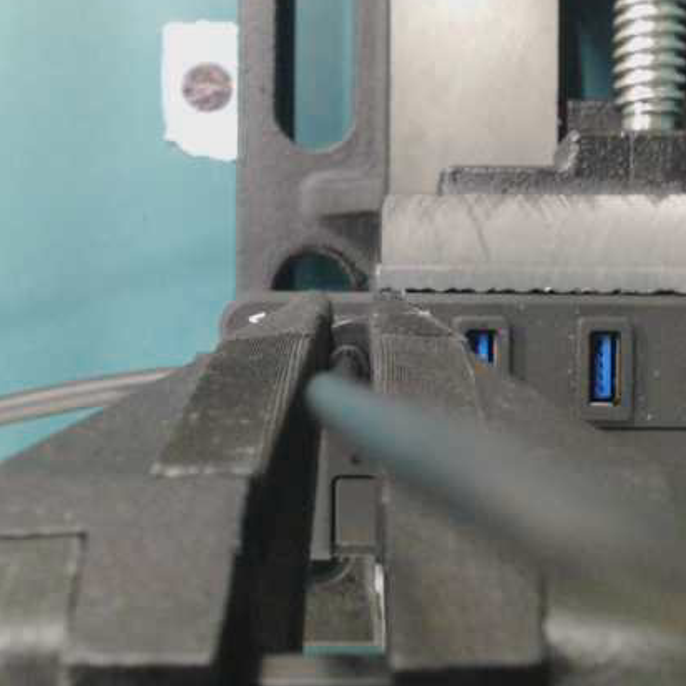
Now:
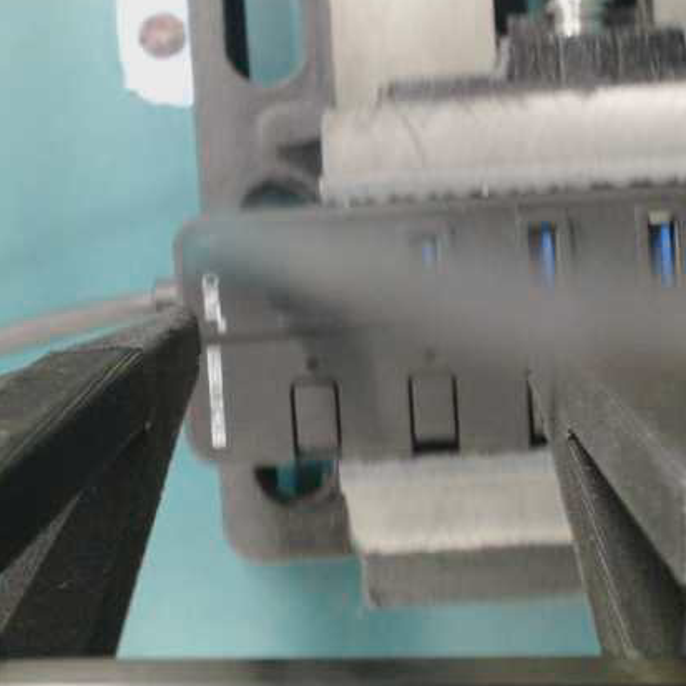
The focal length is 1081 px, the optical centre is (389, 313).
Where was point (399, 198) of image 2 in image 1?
[458, 289]
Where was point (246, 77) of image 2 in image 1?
[292, 137]
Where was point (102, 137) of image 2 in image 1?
[137, 187]
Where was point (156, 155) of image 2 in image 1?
[192, 210]
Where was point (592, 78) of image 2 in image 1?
[661, 181]
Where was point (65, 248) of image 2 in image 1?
[90, 299]
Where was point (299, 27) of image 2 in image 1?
[349, 90]
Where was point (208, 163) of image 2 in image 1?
[247, 224]
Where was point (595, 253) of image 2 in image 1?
[656, 362]
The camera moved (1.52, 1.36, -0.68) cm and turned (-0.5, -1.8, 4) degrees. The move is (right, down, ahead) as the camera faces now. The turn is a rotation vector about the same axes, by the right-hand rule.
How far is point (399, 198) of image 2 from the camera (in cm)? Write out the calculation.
Same point in image 1: (458, 289)
Lens distortion: small
With the camera's turn undone = (458, 289) rotated by (0.5, 1.8, -4) degrees = (490, 274)
Parallax in x = 490 - 399 = 91 px
Pixels from centre = 490 - 389 = 101 px
Depth = (focal length * move right - pixels from centre * move ahead) / parallax = (1081 * 1.52 - 101 * (-0.68)) / 91 = (1643.12 - (-68.68)) / 91 = 1711.8 / 91 = 18.8 cm
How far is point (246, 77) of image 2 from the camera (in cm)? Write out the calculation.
Same point in image 1: (292, 137)
Lens distortion: small
With the camera's turn undone = (292, 137) rotated by (0.5, 1.8, -4) degrees = (314, 134)
Parallax in x = 314 - 246 = 68 px
Pixels from centre = 314 - 389 = -75 px
Depth = (focal length * move right - pixels from centre * move ahead) / parallax = (1081 * 1.52 - (-75) * (-0.68)) / 68 = (1643.12 - 51) / 68 = 1592.12 / 68 = 23.4 cm
